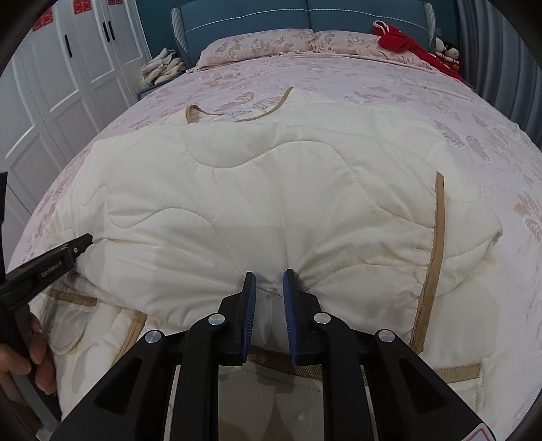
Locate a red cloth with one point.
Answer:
[403,41]

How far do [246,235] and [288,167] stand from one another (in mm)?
48

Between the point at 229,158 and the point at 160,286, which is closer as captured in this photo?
the point at 160,286

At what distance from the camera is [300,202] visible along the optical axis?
0.390 feet

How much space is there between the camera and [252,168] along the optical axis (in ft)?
0.429

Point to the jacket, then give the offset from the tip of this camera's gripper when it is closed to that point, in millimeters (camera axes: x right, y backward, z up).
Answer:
[271,187], offset (-1, 4, 61)

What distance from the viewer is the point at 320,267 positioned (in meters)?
0.112

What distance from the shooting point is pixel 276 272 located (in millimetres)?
117

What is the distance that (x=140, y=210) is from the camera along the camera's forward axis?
131mm

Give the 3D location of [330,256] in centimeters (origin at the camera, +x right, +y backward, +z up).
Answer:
(3.2, -11.1, -1.5)

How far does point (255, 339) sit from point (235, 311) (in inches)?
1.46

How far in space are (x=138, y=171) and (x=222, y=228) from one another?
9.2cm

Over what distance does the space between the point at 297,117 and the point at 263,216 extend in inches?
5.73

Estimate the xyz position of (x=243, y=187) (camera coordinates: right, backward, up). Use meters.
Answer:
(-0.017, -0.128, 0.025)

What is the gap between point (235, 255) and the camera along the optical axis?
0.121m

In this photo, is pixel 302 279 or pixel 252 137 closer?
pixel 302 279

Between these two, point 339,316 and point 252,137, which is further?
point 252,137

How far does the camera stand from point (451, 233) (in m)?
0.110

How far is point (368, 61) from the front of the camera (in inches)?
26.58
